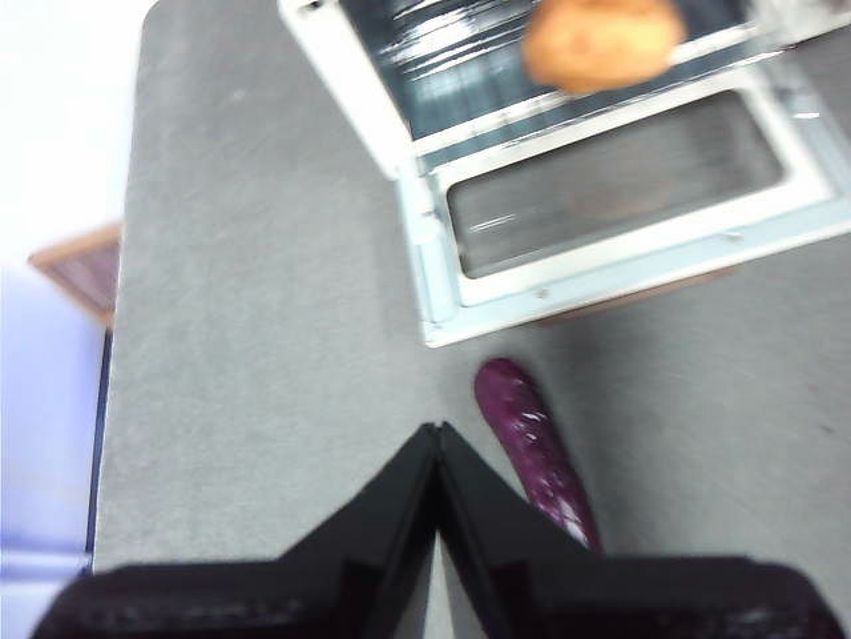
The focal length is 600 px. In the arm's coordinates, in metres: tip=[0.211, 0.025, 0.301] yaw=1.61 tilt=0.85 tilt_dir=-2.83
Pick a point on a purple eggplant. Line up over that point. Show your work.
Purple eggplant: pixel (535, 454)
Going straight down, the gripper lands at: (584, 565)
Gap right in the image ≈ -0.018 m
Gap up in the image ≈ 0.061 m
Image right, in the arm's axes = (cos(yaw), sin(yaw)) = (cos(1.61), sin(1.61)) = (-0.039, 0.999)
Image up, in the arm's axes = (-sin(yaw), cos(yaw)) = (-0.999, -0.039)
Move = gap right * image right + gap up * image up = -0.018 * (-0.039, 0.999) + 0.061 * (-0.999, -0.039) = (-0.060, -0.020) m
Target = tip + move = (0.211, 0.025) + (-0.060, -0.020) = (0.151, 0.005) m
Distance to move = sqrt((-0.060)^2 + (-0.020)^2) = 0.063 m
Lined up before the move (within 0.02 m)? 0.063 >= 0.02, so no
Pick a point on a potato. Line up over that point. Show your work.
Potato: pixel (601, 40)
Going straight down, the gripper lands at: (584, 565)
Gap right in the image ≈ 0.055 m
Gap up in the image ≈ 0.264 m
Image right, in the arm's axes = (cos(yaw), sin(yaw)) = (cos(1.61), sin(1.61)) = (-0.039, 0.999)
Image up, in the arm's axes = (-sin(yaw), cos(yaw)) = (-0.999, -0.039)
Move = gap right * image right + gap up * image up = 0.055 * (-0.039, 0.999) + 0.264 * (-0.999, -0.039) = (-0.266, 0.045) m
Target = tip + move = (0.211, 0.025) + (-0.266, 0.045) = (-0.055, 0.070) m
Distance to move = sqrt((-0.266)^2 + 0.045^2) = 0.270 m
Lined up before the move (within 0.02 m)? 0.270 >= 0.02, so no
